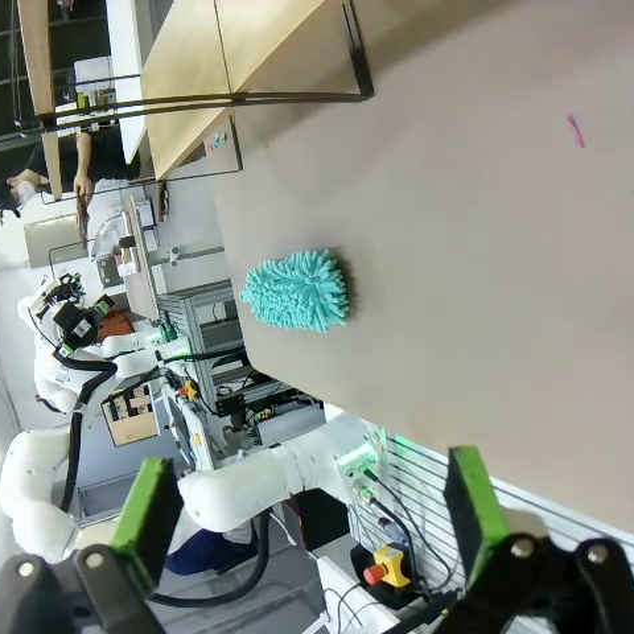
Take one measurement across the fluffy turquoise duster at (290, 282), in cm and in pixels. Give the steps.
Physical span ≈ 10.1 cm
Edge pixels: (286, 258), (298, 327)
Apparent span = √((298 − 286)² + (327 − 258)²) = 70 px
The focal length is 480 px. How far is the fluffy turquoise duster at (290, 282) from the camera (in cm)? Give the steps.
Distance = focal length × physical span / apparent span = 480 × 10.1 / 70 = 69.3 cm
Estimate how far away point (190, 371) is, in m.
2.341
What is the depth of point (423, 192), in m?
0.454
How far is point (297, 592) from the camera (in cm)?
393.7
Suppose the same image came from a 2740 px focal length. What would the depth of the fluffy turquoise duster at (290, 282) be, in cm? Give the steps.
Distance = focal length × physical span / apparent span = 2740 × 10.1 / 70 = 395.3 cm
